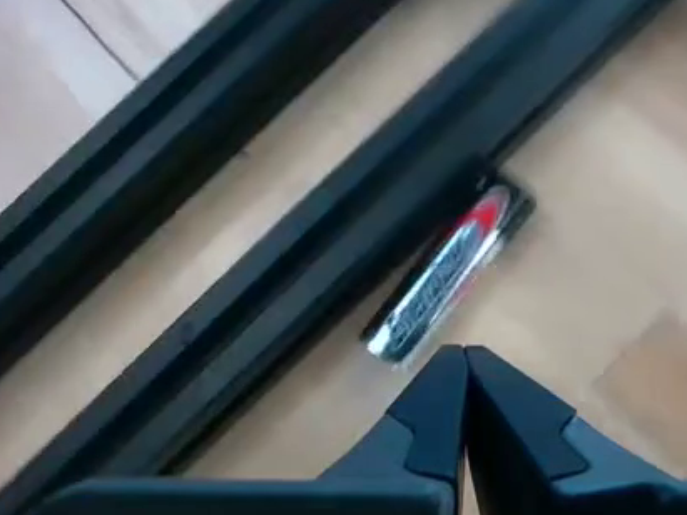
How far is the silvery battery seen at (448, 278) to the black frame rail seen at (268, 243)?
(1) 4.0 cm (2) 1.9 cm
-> 1
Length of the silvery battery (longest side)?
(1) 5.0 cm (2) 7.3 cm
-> 1
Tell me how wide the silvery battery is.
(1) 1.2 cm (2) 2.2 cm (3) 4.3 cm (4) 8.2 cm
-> 1
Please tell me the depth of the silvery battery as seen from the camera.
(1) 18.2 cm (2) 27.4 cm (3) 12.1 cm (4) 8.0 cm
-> 3
